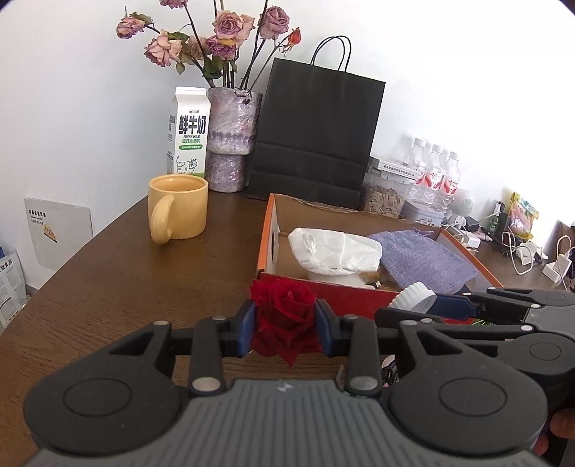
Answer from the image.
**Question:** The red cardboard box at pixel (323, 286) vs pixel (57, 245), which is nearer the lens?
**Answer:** red cardboard box at pixel (323, 286)

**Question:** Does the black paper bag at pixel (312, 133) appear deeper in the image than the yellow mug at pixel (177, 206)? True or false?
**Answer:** True.

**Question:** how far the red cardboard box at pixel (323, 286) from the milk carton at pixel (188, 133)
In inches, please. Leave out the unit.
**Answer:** 16.9

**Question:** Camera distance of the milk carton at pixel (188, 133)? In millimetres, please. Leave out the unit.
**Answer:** 484

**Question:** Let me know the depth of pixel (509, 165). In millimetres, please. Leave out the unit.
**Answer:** 650

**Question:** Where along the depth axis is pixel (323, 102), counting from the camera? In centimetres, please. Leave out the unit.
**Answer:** 51.7

